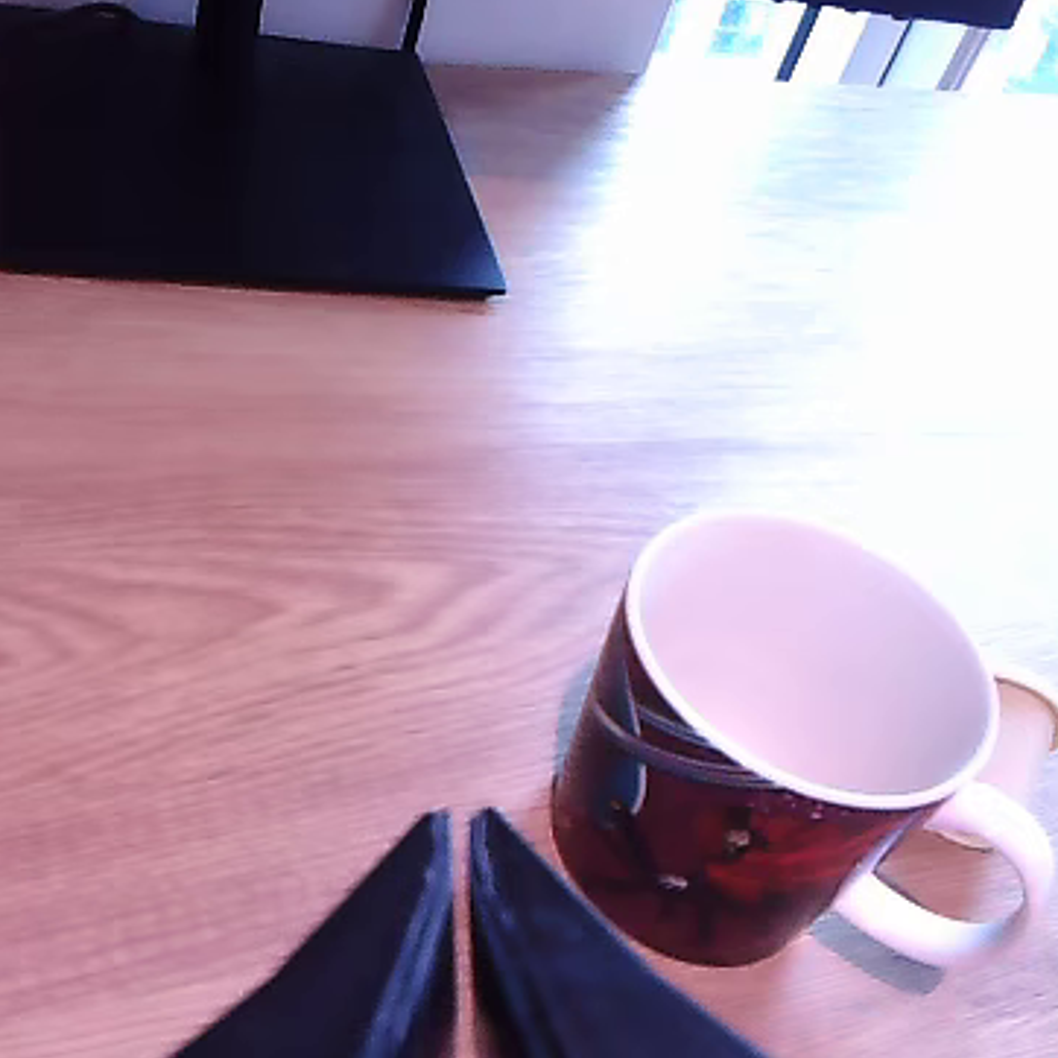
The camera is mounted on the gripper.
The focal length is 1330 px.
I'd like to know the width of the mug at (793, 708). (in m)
0.088 m

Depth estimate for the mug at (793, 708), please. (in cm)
33.7 cm

